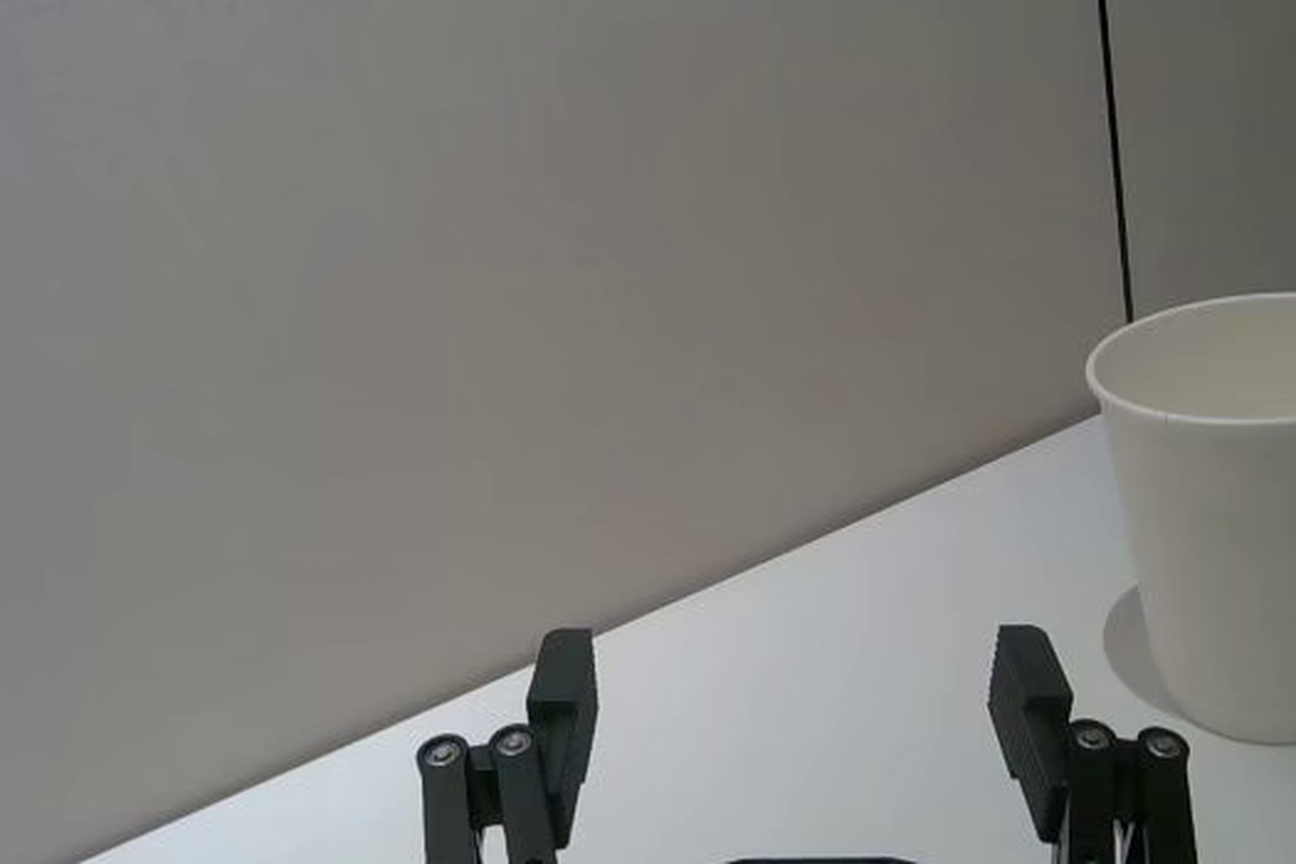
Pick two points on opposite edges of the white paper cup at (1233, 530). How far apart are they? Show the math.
Physical size: about 13.1 cm
Endpoints: (1195, 721), (1282, 295)
Size in pixels = sqrt((1282 - 1195)^2 + (721 - 295)^2) = 435 px
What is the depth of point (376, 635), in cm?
38.5
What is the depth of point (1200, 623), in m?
0.27
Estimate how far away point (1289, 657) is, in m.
0.26
